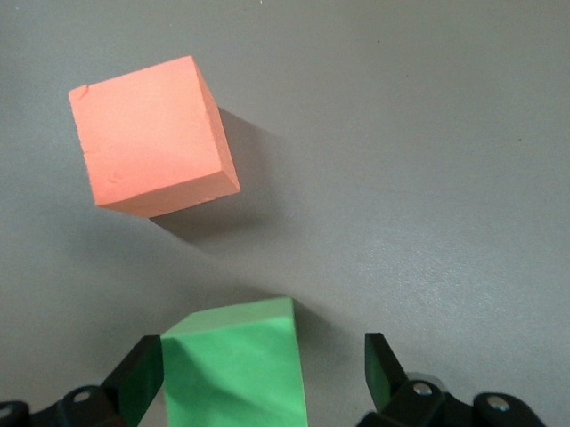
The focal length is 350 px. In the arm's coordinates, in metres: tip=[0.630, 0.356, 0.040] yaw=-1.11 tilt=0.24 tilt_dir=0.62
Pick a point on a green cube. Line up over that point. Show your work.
Green cube: pixel (232, 370)
Spot straight below the gripper: (264, 340)
Error right in the image: about -0.012 m
Error up in the image: about -0.008 m
Image right, in the arm's axes = (cos(yaw), sin(yaw)) = (cos(-1.11), sin(-1.11)) = (0.445, -0.896)
Image up, in the arm's axes = (-sin(yaw), cos(yaw)) = (0.896, 0.445)
Move = error right * image right + error up * image up = -0.012 * (0.445, -0.896) + (-0.008) * (0.896, 0.445) = (-0.013, 0.007) m
Target = tip + move = (0.630, 0.356) + (-0.013, 0.007) = (0.617, 0.363) m
Distance to move = sqrt((-0.013)^2 + 0.007^2) = 0.015 m
Lined up to begin with (within 0.02 m)? 0.015 < 0.02, so yes
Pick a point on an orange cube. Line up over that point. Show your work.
Orange cube: pixel (150, 136)
Spot straight below the gripper: (264, 340)
Error right in the image: about -0.051 m
Error up in the image: about 0.097 m
Image right, in the arm's axes = (cos(yaw), sin(yaw)) = (cos(-1.11), sin(-1.11)) = (0.445, -0.896)
Image up, in the arm's axes = (-sin(yaw), cos(yaw)) = (0.896, 0.445)
Move = error right * image right + error up * image up = -0.051 * (0.445, -0.896) + 0.097 * (0.896, 0.445) = (0.064, 0.089) m
Target = tip + move = (0.630, 0.356) + (0.064, 0.089) = (0.694, 0.445) m
Distance to move = sqrt(0.064^2 + 0.089^2) = 0.110 m
Lined up to begin with (within 0.02 m)? 0.110 >= 0.02, so no
